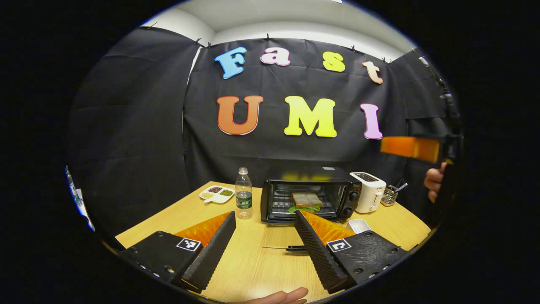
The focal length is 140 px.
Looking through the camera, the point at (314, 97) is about 29.9 in away.
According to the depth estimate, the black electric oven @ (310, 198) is 17.9 in from the camera.
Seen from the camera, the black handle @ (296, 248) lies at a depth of 10.2 in.
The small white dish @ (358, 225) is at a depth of 12.1 in.
